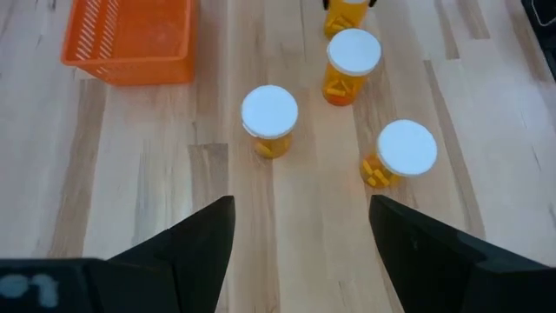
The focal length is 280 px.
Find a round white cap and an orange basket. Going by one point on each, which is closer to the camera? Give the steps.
Round white cap: pixel (354, 46), depth ≈ 24.3 cm
Orange basket: pixel (130, 43), depth ≈ 31.7 cm
Compare the depths: 24.3 < 31.7
Closer to the camera: round white cap
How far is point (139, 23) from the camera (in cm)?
32.6
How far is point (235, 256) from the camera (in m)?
0.250
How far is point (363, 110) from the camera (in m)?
0.297
